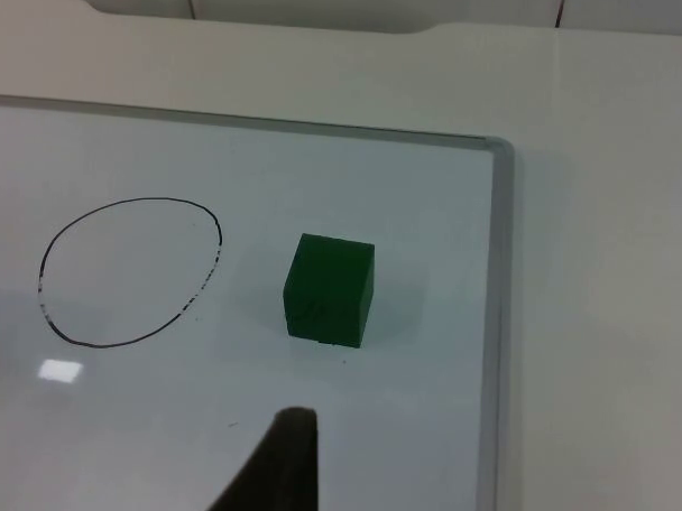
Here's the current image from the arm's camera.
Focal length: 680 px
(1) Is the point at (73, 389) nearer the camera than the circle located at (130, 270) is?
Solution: yes
